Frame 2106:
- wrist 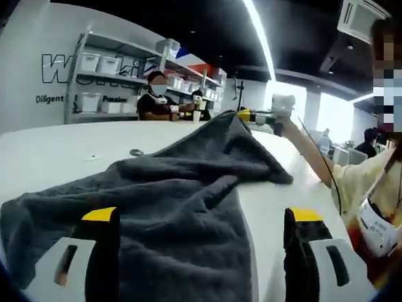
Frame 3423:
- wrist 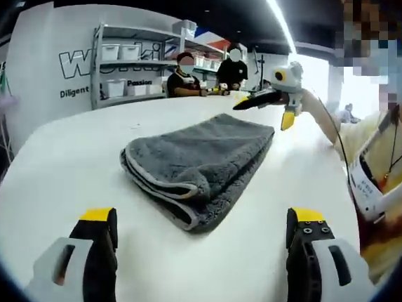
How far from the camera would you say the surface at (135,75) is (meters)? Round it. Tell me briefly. Roughly 2.4 m.
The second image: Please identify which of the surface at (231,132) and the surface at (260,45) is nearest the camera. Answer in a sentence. I'd say the surface at (231,132).
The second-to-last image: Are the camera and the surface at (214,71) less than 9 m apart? Yep
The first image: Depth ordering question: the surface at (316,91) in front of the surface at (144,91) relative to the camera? Nope
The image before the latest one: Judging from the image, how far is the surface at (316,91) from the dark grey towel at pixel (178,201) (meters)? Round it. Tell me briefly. Somewhere around 6.4 m.
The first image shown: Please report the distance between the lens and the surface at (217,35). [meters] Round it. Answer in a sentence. It's about 2.7 m away.
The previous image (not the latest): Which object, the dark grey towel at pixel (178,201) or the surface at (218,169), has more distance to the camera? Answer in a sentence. The surface at (218,169) lies farther out.
